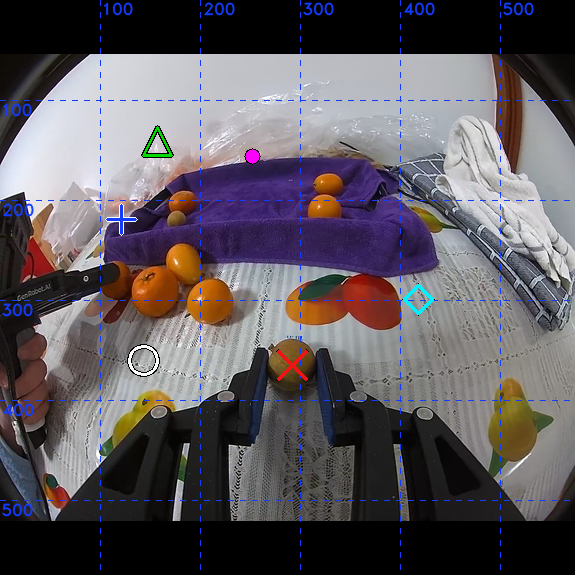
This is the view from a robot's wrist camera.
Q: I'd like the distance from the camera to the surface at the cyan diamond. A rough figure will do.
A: roughly 15 centimetres
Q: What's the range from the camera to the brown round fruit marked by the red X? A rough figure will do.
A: roughly 10 centimetres
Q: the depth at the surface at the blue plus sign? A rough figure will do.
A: roughly 34 centimetres
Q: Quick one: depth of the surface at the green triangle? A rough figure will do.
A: roughly 35 centimetres
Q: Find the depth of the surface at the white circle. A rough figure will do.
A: roughly 14 centimetres
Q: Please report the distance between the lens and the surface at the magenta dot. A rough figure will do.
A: roughly 32 centimetres
